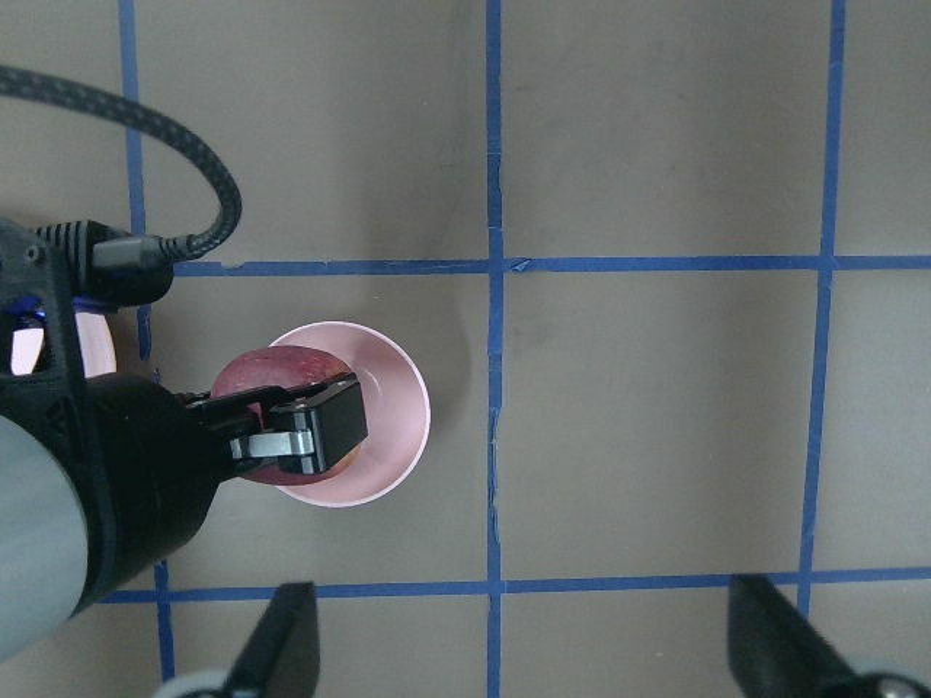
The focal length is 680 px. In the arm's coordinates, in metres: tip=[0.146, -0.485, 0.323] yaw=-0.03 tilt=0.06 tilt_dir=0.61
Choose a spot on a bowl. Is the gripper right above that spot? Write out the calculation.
Bowl: at (394, 422)
Where the gripper would land: (468, 400)
Gap right in the picture ≈ -0.053 m
Gap up in the picture ≈ -0.014 m
Picture right, in the arm's axes = (cos(yaw), sin(yaw)) = (cos(-0.03), sin(-0.03)) = (1.000, -0.030)
Picture up, in the arm's axes = (-sin(yaw), cos(yaw)) = (0.030, 1.000)
Move = gap right · picture right + gap up · picture up = -0.053 · (1.000, -0.030) + (-0.014) · (0.030, 1.000) = (-0.053, -0.012) m
Goal = tip + move = (0.146, -0.485) + (-0.053, -0.012) = (0.093, -0.497) m
Length of the move = √((-0.053)² + (-0.012)²) = 0.054 m
Lined up (within 0.02 m)? 0.054 ≥ 0.02, so no
